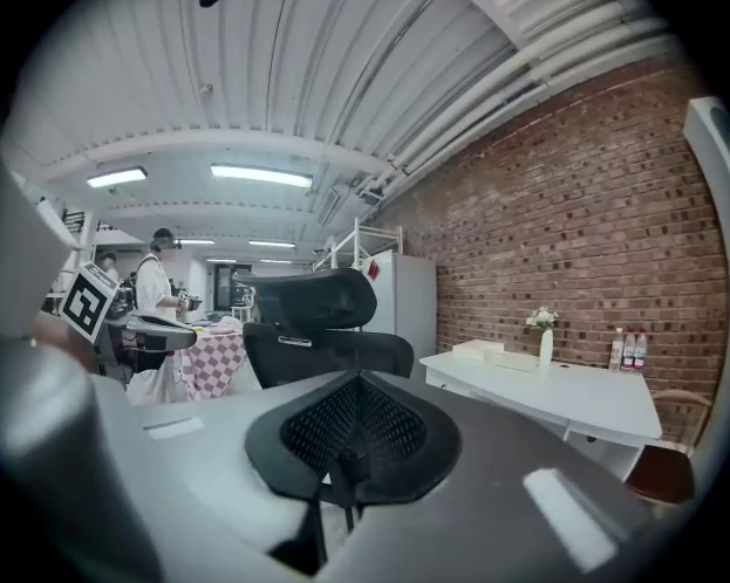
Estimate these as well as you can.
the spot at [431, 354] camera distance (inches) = 64
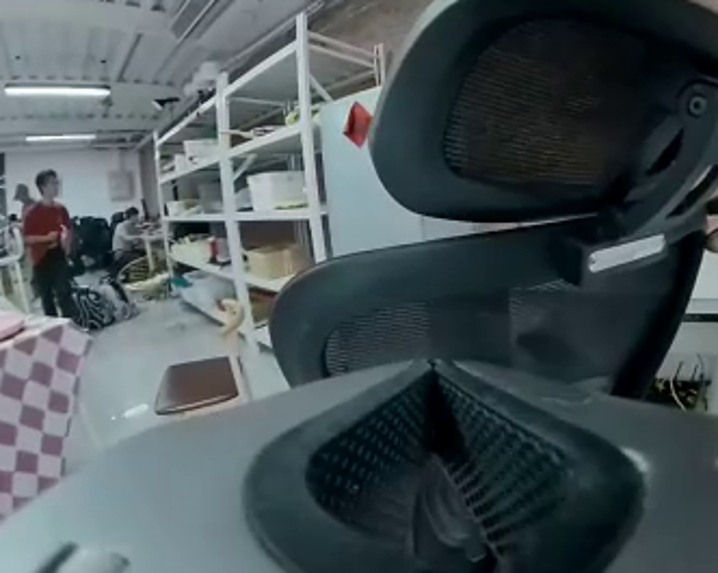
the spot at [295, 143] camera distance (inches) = 71
